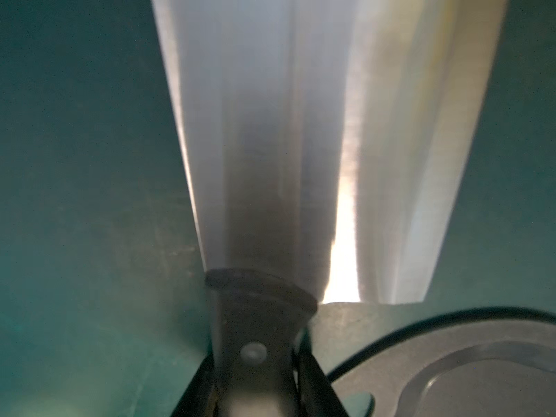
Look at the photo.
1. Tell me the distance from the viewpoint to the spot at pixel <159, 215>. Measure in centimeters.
6.6 centimeters
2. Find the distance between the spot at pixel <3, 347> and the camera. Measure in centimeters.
8.3 centimeters
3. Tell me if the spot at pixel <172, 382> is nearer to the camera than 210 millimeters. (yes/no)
Yes
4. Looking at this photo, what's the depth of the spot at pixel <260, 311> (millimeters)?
68 millimeters
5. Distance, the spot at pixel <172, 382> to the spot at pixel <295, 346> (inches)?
2.3 inches
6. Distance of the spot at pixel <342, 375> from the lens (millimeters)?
95 millimeters
